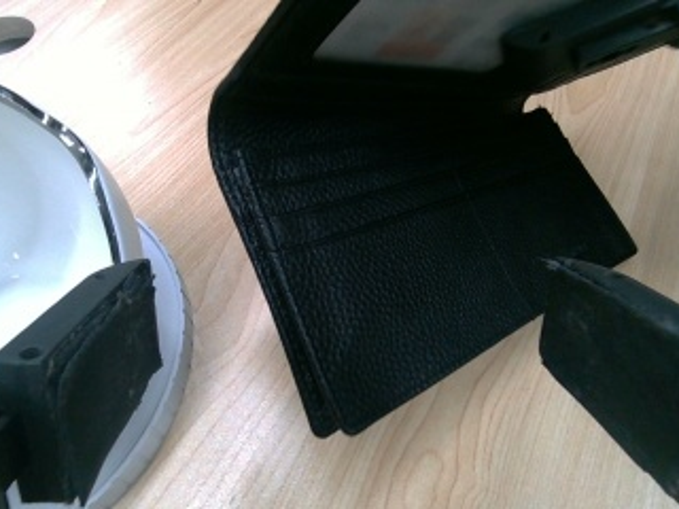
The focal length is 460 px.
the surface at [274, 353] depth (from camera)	0.201 meters
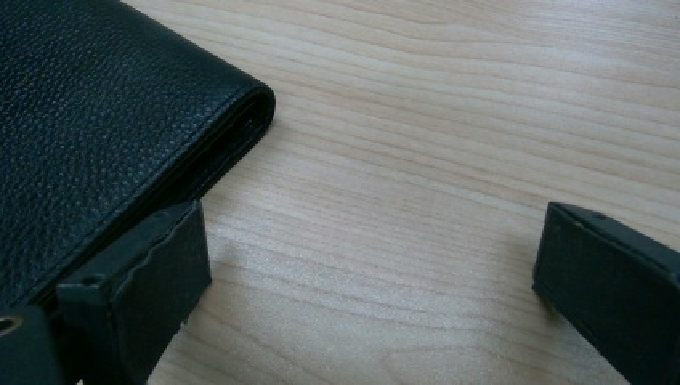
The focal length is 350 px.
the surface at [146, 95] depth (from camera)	0.101 meters
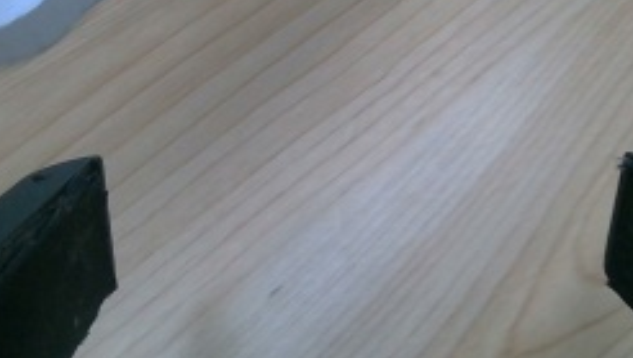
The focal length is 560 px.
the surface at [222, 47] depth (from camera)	0.172 meters
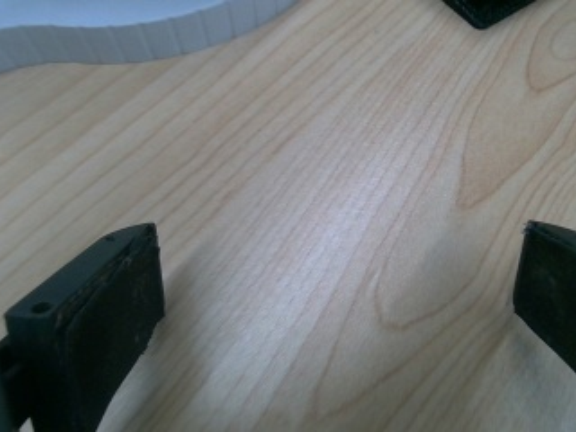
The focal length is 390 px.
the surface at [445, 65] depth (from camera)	0.132 meters
